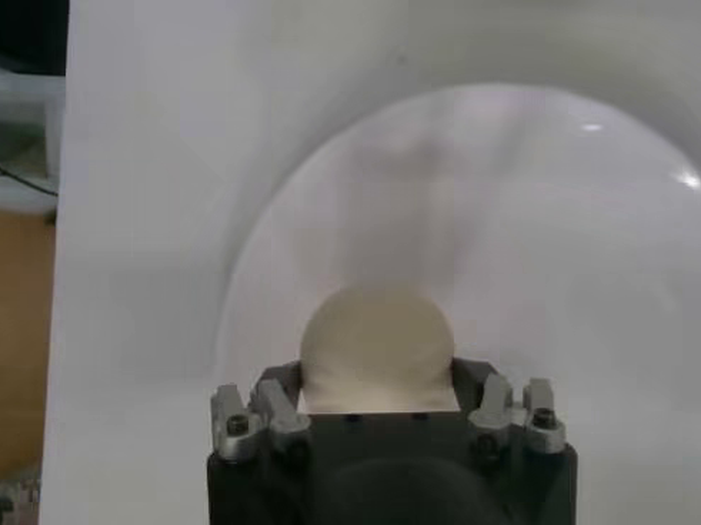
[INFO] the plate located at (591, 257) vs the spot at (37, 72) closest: the plate located at (591, 257)
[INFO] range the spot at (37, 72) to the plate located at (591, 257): 0.869 meters
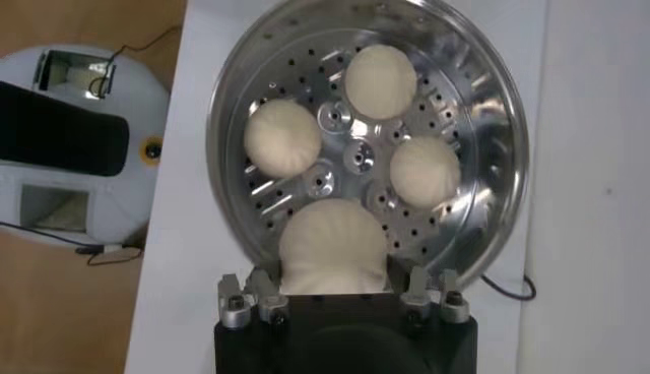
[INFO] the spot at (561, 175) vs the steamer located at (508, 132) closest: the steamer located at (508, 132)
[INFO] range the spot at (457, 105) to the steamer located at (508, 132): 0.076 meters
